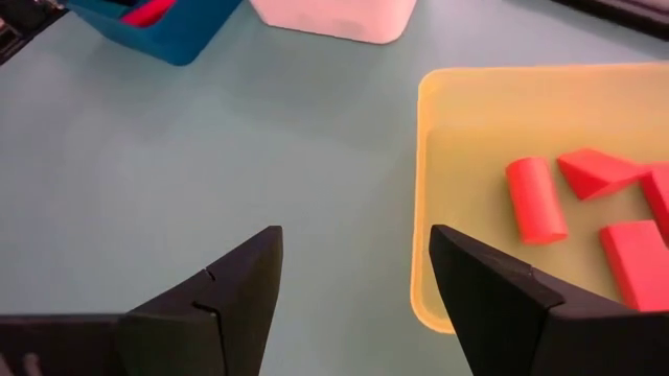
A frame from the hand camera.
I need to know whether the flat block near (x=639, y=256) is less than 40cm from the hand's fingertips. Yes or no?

Yes.

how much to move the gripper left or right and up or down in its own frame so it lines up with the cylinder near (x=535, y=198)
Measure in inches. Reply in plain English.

To line the gripper up with the cylinder near (x=535, y=198) in its own frame, it should move 5.5in to the right and 1.6in down.

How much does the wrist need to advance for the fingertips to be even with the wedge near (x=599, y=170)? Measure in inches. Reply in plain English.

The approach depth from the fingertips to the wedge near (x=599, y=170) is about 5.6in.

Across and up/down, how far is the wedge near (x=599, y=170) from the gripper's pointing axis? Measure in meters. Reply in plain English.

In the tool frame, pointing the fingers straight at the wedge near (x=599, y=170) calls for a shift of 0.186m to the right and 0.021m down.

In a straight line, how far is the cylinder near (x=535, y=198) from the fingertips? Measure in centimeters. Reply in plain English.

The distance from the fingertips to the cylinder near (x=535, y=198) is 19.8cm.

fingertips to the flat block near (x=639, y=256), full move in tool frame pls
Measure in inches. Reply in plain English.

The hand-frame displacement from the fingertips to the flat block near (x=639, y=256) is 7.9in to the right, 2.8in down and 4.2in forward.

